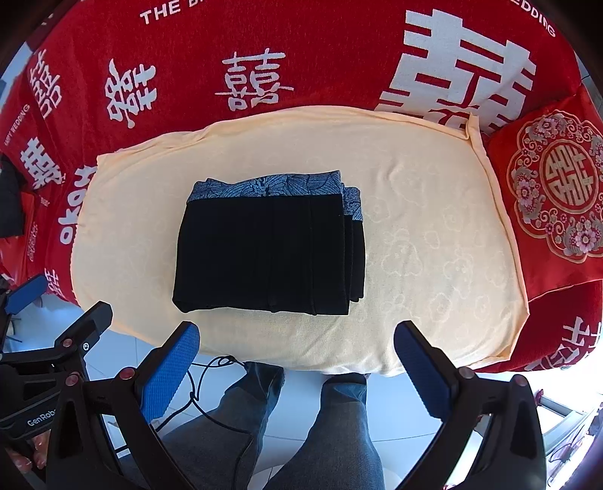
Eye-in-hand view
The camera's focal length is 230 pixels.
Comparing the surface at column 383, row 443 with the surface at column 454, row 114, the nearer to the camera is the surface at column 454, row 114.
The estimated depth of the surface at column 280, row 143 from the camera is 0.435 metres.
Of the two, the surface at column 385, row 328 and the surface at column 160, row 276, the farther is the surface at column 160, row 276.
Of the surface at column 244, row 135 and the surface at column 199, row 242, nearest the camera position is the surface at column 199, row 242.
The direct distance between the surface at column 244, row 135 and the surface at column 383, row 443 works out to 1.272 metres.
